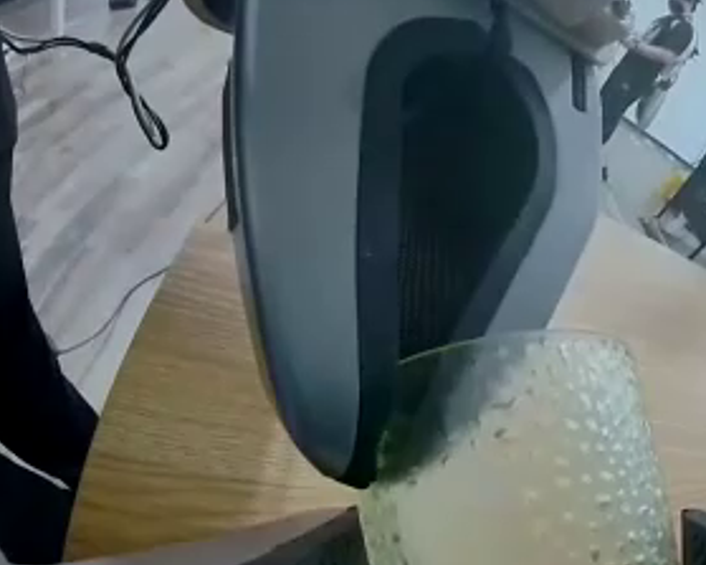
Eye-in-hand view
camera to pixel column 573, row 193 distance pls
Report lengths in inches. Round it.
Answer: 4
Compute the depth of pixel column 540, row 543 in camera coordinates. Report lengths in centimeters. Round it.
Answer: 5
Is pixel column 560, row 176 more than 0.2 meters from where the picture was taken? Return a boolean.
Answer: false
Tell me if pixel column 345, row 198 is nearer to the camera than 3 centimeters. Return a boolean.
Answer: false
